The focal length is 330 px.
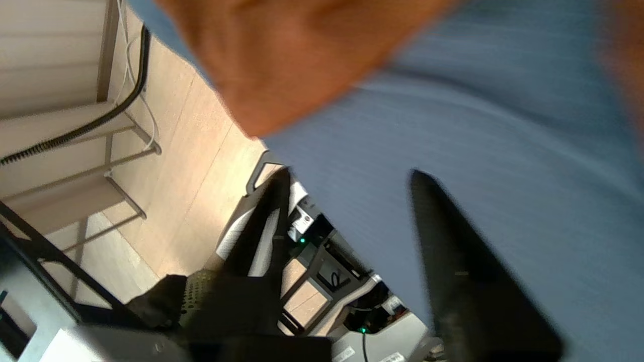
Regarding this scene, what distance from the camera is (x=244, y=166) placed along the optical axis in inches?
43.79

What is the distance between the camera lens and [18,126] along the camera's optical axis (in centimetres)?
110.0

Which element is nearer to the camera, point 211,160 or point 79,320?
point 79,320

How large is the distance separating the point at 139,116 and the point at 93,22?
0.349 metres

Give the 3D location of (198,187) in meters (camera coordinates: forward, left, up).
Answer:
(1.292, 0.499, -0.022)

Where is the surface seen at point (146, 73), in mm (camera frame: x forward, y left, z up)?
(1163, 643, 392)

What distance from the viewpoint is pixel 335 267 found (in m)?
0.759

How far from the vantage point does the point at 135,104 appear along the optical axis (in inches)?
49.88

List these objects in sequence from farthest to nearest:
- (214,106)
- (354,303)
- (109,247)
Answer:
(109,247) > (214,106) > (354,303)

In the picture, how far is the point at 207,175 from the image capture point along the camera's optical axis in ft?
4.059

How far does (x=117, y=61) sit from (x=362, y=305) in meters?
1.224

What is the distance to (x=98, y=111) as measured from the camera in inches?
50.79

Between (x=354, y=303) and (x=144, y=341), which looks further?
(x=354, y=303)

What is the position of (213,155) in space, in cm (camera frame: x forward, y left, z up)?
(117.1, 39.9, 9.5)

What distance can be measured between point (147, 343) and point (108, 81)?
130.0 centimetres

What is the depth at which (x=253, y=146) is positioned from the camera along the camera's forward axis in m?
1.060

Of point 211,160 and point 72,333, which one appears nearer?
point 72,333

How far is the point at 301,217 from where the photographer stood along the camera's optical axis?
2.544 ft

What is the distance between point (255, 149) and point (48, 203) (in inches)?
42.05

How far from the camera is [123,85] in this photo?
49.11 inches

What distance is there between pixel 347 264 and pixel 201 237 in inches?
35.45

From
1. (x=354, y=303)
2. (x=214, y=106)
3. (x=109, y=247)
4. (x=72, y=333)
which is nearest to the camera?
(x=72, y=333)

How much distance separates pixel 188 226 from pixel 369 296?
98.6 centimetres
